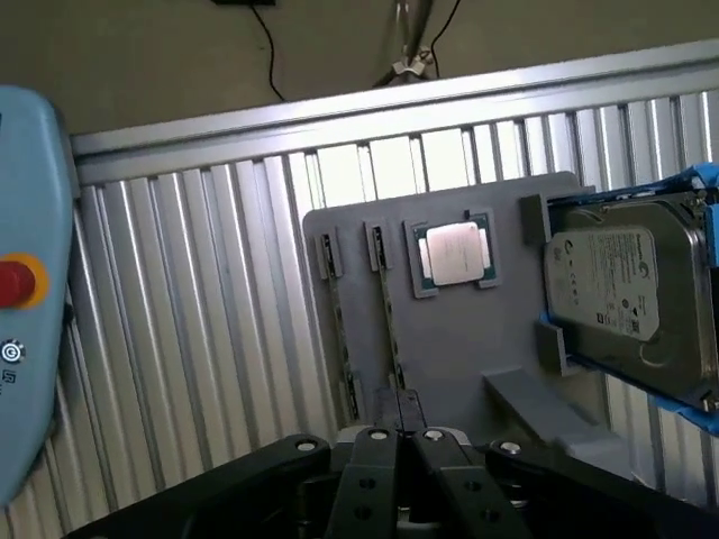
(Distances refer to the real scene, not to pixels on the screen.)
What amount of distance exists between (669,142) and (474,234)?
175 millimetres

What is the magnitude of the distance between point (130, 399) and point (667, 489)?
17.16 inches

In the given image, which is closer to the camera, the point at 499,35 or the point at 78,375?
the point at 78,375

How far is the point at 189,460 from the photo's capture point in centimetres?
34.4

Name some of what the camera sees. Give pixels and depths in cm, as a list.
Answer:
- gray holder (449,349): 33.6 cm
- ram (390,320): 32.7 cm

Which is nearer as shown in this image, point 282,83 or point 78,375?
point 78,375

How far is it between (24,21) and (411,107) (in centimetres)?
130.7

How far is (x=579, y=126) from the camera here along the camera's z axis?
1.096 ft

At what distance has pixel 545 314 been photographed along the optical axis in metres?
0.334

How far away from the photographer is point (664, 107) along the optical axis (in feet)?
1.100

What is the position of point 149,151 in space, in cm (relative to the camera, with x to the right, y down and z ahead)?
(-15.6, -9.3, 32.9)

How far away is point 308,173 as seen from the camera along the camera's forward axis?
1.095 feet

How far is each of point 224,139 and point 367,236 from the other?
5.35 inches

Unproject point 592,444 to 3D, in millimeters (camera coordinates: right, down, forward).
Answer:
(109, 79, 204)

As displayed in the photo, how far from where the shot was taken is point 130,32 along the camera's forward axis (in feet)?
3.690

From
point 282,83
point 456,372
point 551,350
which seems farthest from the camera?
point 282,83

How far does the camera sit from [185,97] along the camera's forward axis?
44.67 inches

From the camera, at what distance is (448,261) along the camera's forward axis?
318mm
